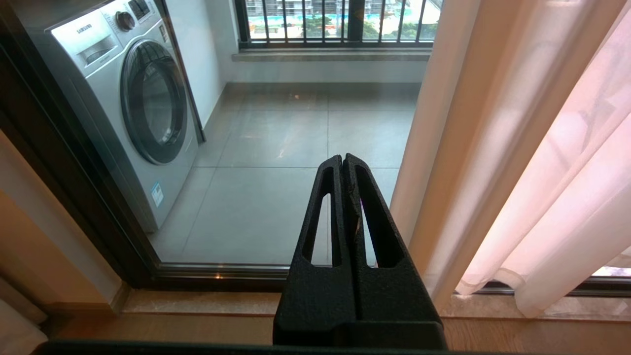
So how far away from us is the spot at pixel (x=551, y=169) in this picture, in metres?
Depth: 0.697 metres.
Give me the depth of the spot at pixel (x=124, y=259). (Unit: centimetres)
The spot at pixel (x=124, y=259) sits about 100.3 centimetres away.
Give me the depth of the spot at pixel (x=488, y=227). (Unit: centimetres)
Somewhere near 61.0 centimetres.
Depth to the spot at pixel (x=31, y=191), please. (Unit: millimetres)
776 millimetres.
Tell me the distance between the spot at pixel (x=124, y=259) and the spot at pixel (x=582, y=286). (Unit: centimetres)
roughly 156.0 centimetres
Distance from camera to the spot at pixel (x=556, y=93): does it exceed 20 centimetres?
yes
